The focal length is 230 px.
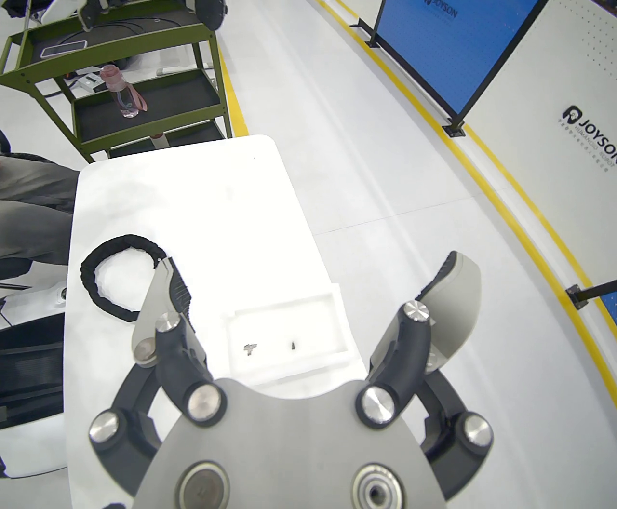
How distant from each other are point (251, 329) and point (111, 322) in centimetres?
30.1

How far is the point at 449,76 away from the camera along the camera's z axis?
1.738 metres

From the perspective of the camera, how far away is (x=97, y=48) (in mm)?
681

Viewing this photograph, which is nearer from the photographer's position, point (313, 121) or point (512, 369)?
point (512, 369)

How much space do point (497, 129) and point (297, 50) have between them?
1922mm

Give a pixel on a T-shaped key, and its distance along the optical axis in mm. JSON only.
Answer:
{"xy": [250, 347], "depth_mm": 470}

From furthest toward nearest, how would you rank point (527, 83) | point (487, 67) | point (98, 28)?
point (487, 67) > point (527, 83) > point (98, 28)

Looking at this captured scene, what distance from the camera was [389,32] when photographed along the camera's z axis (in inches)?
82.99

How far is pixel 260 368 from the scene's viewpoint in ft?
1.490

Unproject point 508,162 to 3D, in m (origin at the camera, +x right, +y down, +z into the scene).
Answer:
(1.589, -0.612, 1.612)

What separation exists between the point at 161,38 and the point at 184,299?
104.5 cm

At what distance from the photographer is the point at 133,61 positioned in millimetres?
1840

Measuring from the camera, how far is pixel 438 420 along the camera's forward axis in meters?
0.072

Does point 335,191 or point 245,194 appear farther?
point 335,191

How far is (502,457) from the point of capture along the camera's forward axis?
0.902 meters

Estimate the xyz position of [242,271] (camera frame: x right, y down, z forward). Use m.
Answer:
(-0.137, 0.067, 0.557)

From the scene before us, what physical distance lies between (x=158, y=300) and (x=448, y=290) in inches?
4.51

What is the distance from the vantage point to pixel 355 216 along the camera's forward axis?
1393 millimetres
